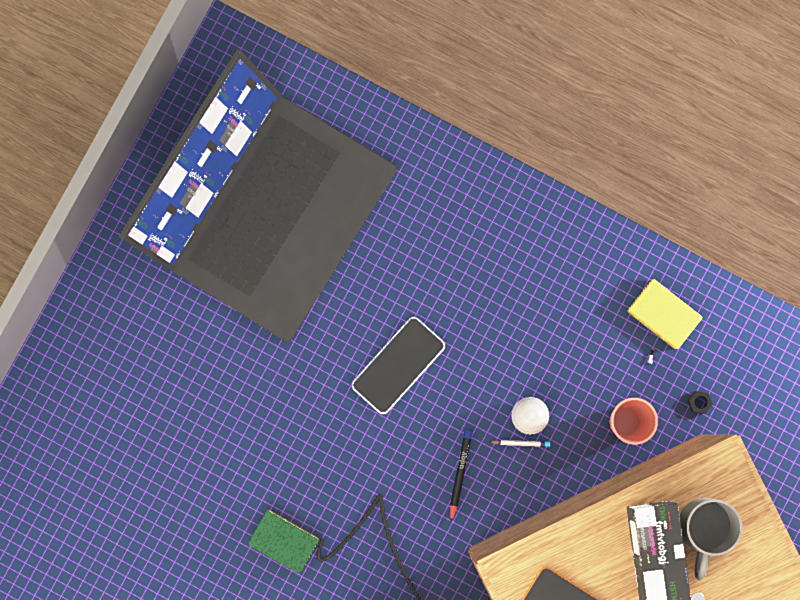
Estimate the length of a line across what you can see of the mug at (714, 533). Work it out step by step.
True span: about 8.3 cm
Opposite edges: (685, 543), (741, 525)
Span in pixels = sqrt((741 - 685)^2 + (543 - 525)^2) = 59 px
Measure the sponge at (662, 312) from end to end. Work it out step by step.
True span: about 9.6 cm
Opposite edges: (639, 294), (688, 333)
Span in pixels = sqrt((688 - 639)^2 + (333 - 294)^2) = 63 px
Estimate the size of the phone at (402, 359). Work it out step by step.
True span: about 14.5 cm
Opposite edges: (366, 400), (429, 330)
Span in pixels = sqrt((429 - 366)^2 + (400 - 330)^2) = 94 px
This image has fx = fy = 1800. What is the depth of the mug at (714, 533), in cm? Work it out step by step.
Distance from the camera = focal length * true span / span in pixels = 1800 * 8.3 / 59 = 253.2 cm
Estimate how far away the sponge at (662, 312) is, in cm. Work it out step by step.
Distance from the camera = focal length * true span / span in pixels = 1800 * 9.6 / 63 = 274.3 cm
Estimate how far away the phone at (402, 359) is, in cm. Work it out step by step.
Distance from the camera = focal length * true span / span in pixels = 1800 * 14.5 / 94 = 277.7 cm
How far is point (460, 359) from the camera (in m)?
2.774
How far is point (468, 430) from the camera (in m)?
2.754
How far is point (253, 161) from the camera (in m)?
2.783
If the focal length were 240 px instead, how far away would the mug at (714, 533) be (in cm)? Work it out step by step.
Distance from the camera = focal length * true span / span in pixels = 240 * 8.3 / 59 = 33.8 cm
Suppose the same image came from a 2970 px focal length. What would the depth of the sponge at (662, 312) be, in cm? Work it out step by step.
Distance from the camera = focal length * true span / span in pixels = 2970 * 9.6 / 63 = 452.6 cm
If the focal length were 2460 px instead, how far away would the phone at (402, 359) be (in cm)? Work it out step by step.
Distance from the camera = focal length * true span / span in pixels = 2460 * 14.5 / 94 = 379.5 cm
